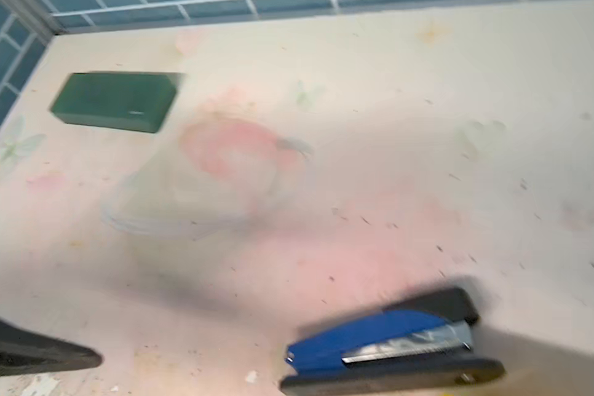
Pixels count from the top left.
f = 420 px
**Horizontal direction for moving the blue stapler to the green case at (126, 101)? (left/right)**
left

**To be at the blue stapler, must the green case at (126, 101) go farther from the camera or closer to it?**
closer

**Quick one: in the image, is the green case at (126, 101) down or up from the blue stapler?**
up

